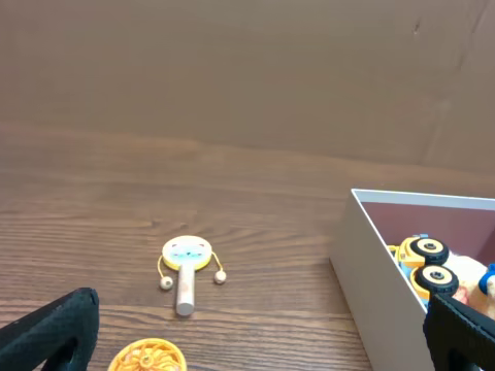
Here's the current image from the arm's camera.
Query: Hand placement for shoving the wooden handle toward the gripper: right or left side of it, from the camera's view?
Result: left
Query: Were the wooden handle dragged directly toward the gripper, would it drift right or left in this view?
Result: right
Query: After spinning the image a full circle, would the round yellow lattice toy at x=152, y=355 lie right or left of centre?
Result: left
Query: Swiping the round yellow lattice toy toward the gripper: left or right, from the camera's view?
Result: right
